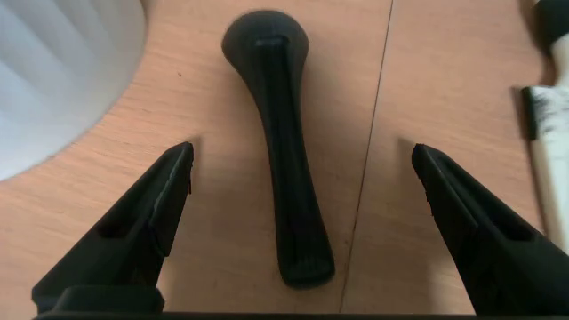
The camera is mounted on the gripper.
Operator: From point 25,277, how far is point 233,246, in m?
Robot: ~0.090 m
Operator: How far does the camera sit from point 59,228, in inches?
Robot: ~5.2 in
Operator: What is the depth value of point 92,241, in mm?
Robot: ~74 mm
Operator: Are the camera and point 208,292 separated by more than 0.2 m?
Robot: no
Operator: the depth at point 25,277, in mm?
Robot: ~125 mm
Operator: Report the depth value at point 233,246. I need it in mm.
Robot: ~133 mm
